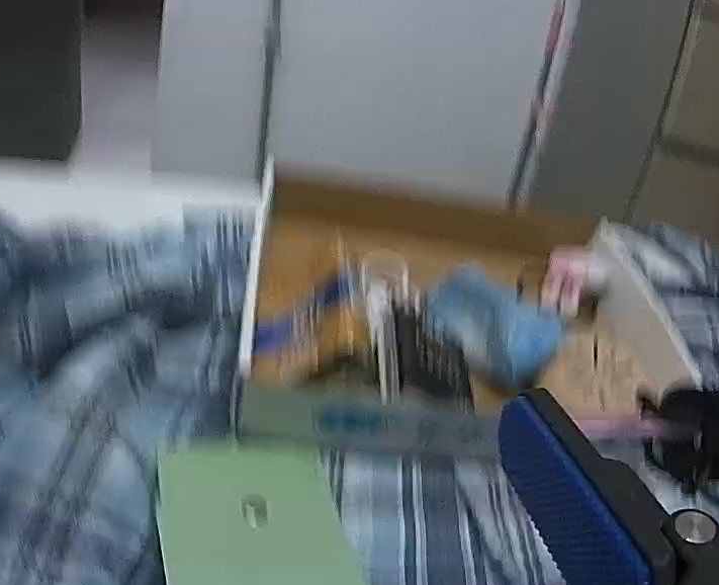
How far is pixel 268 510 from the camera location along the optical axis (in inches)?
8.92

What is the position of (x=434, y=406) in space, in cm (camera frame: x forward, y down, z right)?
(25.3, 4.7, 3.2)

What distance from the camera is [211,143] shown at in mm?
1423

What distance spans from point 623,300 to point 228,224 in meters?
0.266

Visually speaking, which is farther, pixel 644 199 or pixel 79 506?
pixel 644 199

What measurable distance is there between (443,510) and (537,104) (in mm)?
1004

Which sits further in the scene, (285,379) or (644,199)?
(644,199)

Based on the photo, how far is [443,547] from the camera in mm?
240

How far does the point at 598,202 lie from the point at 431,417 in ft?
3.615

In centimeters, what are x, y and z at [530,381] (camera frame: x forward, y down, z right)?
(32.2, 4.8, 9.2)

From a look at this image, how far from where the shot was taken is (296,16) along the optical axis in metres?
1.276

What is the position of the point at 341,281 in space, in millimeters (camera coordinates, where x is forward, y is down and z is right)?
(282, -5, -8)

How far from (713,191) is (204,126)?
113.7 cm

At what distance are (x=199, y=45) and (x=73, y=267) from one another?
1.183m

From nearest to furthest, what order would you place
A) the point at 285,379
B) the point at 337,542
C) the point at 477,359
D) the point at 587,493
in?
the point at 587,493 < the point at 337,542 < the point at 285,379 < the point at 477,359

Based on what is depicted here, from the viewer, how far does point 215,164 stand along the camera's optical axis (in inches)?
57.32

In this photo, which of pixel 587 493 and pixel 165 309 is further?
pixel 165 309

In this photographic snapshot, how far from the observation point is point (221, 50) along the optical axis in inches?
51.11

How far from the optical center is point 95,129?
2.344 metres

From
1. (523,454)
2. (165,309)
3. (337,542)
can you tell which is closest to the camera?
(523,454)

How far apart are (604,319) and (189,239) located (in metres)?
0.278

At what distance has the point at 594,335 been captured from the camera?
0.352 m

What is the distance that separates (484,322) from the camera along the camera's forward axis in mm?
325
